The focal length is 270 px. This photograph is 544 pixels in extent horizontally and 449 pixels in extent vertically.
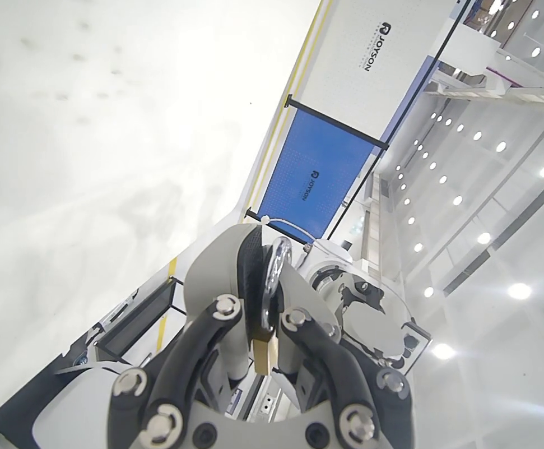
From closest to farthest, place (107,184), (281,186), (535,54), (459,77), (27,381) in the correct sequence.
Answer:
1. (107,184)
2. (27,381)
3. (281,186)
4. (535,54)
5. (459,77)

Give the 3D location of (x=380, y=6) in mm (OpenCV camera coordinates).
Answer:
(888, -1785, 2270)

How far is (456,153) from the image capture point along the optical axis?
19.559 feet

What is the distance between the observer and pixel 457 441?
309.6 centimetres

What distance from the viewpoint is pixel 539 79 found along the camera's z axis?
4.124 meters

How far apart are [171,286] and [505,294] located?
14.263 feet

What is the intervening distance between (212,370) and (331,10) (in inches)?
120.64

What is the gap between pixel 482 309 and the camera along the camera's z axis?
12.235 feet

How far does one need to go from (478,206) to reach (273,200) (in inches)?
157.57

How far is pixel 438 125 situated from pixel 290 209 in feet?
18.350

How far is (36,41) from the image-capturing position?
5.27 inches

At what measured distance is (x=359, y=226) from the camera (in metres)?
6.939

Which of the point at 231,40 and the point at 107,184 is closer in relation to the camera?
the point at 107,184

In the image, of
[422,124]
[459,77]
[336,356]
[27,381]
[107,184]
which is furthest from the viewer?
[422,124]

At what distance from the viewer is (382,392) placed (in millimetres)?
69

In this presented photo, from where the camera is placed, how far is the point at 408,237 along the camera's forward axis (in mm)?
6227

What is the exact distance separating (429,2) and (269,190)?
215.1 centimetres

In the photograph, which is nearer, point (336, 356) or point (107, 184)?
point (336, 356)

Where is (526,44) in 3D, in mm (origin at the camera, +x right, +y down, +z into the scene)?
(4588, -3277, 4696)

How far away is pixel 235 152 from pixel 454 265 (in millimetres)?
5323

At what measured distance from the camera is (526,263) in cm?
349.2

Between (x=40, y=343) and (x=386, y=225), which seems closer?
(x=40, y=343)

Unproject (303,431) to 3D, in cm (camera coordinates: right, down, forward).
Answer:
(0.7, 4.7, 5.6)
